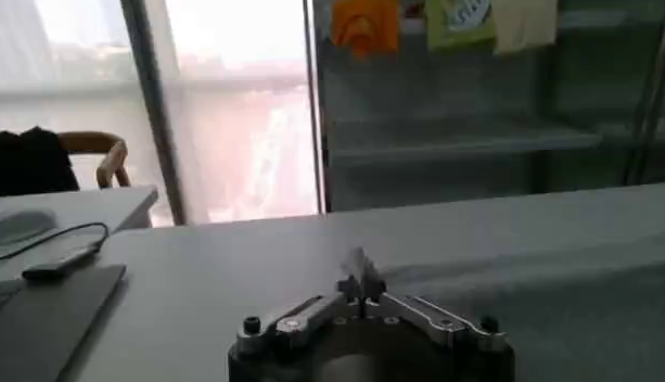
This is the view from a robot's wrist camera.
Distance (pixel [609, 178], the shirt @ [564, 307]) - 5 ft
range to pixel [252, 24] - 5 ft
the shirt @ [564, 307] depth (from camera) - 1 ft
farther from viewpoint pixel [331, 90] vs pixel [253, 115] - pixel [253, 115]
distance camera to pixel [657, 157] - 5 ft
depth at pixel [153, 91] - 5 ft
